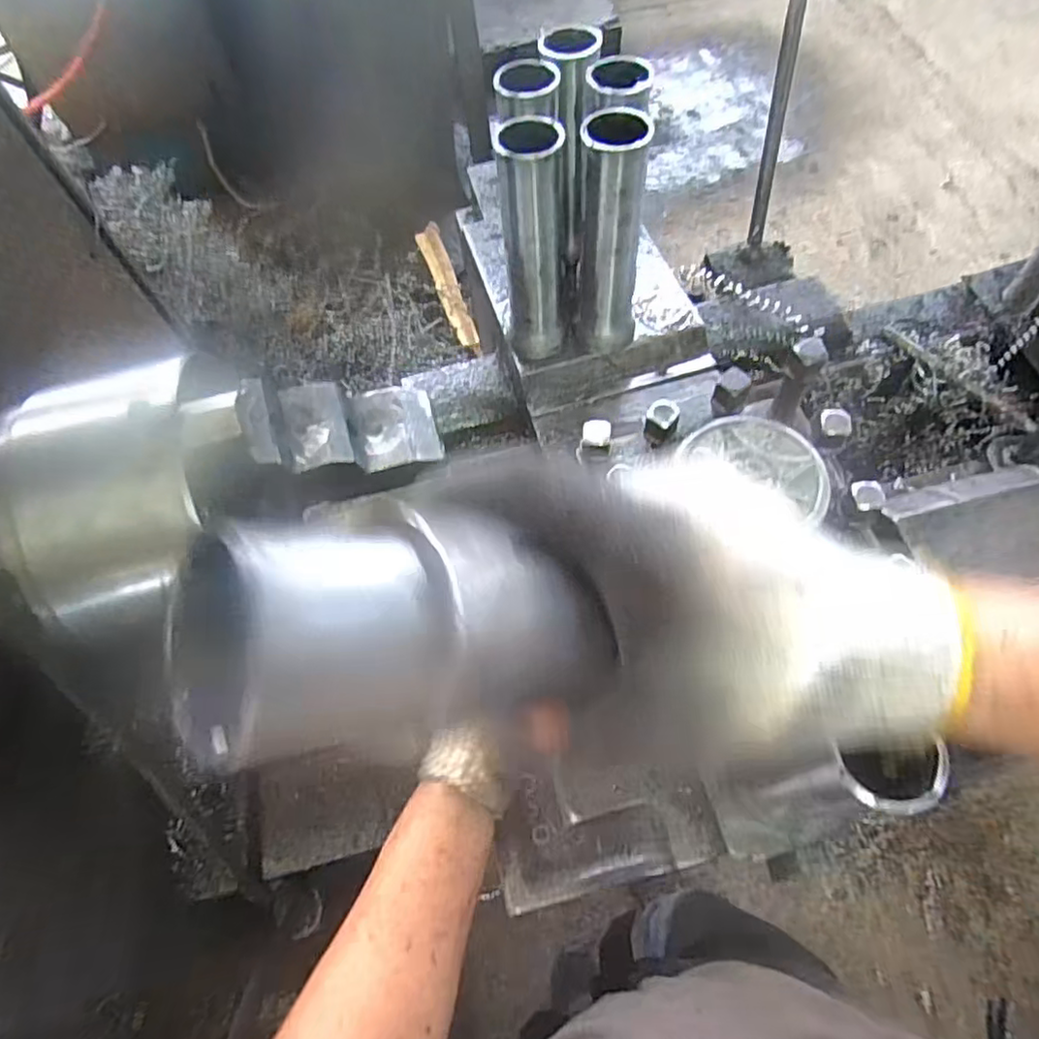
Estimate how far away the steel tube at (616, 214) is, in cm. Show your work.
Edges: (617, 107), (613, 350)
Real size ≈ 20.0 cm
Size in the image = √((617 - 613)² + (350 - 107)²) = 243 px
Focal length ≈ 630 px
Depth = focal length × real size / size in the image = 630 × 20.0 / 243 = 51.9 cm
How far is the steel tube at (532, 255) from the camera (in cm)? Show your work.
Edges: (528, 116), (528, 362)
Real size ≈ 20.3 cm
Size in the image = 362 - 116 = 246 px
Depth = focal length × real size / size in the image = 630 × 20.3 / 246 = 52.0 cm
